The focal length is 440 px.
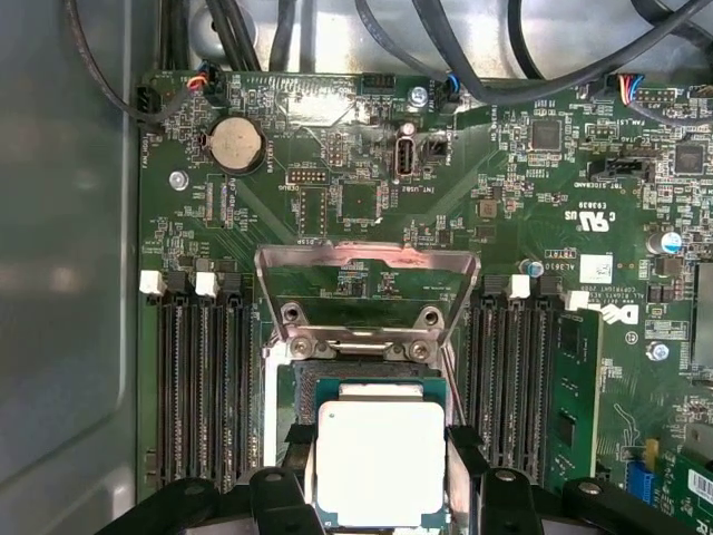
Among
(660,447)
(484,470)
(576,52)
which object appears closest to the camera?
(484,470)

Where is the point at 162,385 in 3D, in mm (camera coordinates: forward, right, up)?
(178, -79, -46)

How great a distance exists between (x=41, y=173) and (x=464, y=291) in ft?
0.490

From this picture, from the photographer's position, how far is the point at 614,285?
7.05 inches

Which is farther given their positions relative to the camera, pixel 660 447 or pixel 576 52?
pixel 576 52

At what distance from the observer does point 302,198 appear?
0.178 metres

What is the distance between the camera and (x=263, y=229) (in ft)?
0.586

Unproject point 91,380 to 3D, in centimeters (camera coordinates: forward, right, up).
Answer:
(15.5, -9.4, -3.8)

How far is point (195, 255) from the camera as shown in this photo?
0.588 feet

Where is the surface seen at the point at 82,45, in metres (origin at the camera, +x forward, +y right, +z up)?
(0.137, -0.086, 0.072)

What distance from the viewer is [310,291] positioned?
0.179 meters

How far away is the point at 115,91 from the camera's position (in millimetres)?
162

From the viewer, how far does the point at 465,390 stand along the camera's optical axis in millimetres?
179

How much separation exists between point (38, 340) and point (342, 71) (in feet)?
0.499

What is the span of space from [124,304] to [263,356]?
59 mm

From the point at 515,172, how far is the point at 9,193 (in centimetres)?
16.9

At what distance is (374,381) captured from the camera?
0.148 metres

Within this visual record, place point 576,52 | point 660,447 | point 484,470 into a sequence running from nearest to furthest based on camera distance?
point 484,470 → point 660,447 → point 576,52

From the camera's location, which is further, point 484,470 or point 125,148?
point 125,148

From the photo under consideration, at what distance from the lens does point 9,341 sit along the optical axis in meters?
0.117

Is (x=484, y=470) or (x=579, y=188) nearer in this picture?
(x=484, y=470)

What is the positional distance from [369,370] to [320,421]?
2.5 cm

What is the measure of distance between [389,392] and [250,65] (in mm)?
146
